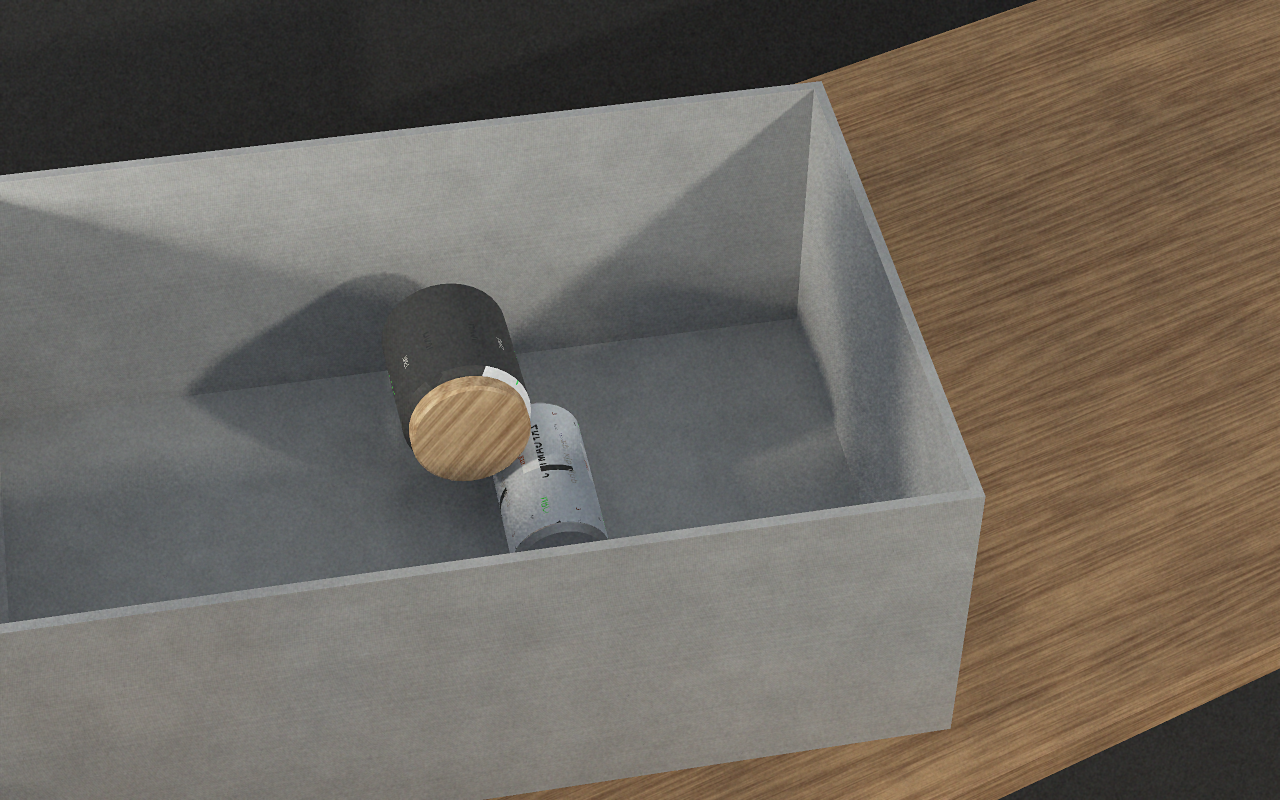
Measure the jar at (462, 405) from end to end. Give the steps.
True size ≈ 13.8 cm
Opposite edges: (433, 286), (481, 478)
Size in pixels = √((481 - 433)² + (478 - 286)²) = 198 px
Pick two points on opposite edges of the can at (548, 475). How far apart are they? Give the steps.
True size ≈ 6.5 cm
Opposite edges: (495, 488), (588, 467)
Size in pixels = √((588 - 495)² + (488 - 467)²) = 95 px
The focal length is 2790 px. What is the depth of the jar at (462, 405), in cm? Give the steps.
Distance = focal length × true size / size in pixels = 2790 × 13.8 / 198 = 194.5 cm
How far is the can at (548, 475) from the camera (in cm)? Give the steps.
Distance = focal length × true size / size in pixels = 2790 × 6.5 / 95 = 190.9 cm
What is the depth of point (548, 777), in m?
1.758
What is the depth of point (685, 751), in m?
1.768
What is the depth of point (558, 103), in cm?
261.7
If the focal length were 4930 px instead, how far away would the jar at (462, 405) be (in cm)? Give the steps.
Distance = focal length × true size / size in pixels = 4930 × 13.8 / 198 = 343.6 cm
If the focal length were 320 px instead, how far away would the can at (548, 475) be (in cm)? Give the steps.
Distance = focal length × true size / size in pixels = 320 × 6.5 / 95 = 21.9 cm
